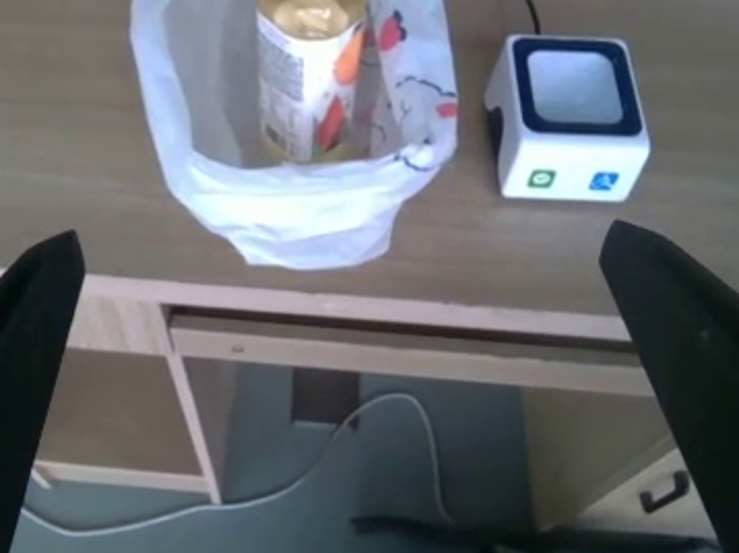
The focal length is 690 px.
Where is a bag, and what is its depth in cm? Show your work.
Position in the image: (302, 215)
Edge pixels: (141, 82), (455, 82)
Size in the image = 455 − 141 = 314 px
Physical size ≈ 18.6 cm
Distance = focal length × physical size / size in the image = 690 × 18.6 / 314 = 40.9 cm
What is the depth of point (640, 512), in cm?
86.1
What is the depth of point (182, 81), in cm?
40.2
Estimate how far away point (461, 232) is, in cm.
47.4
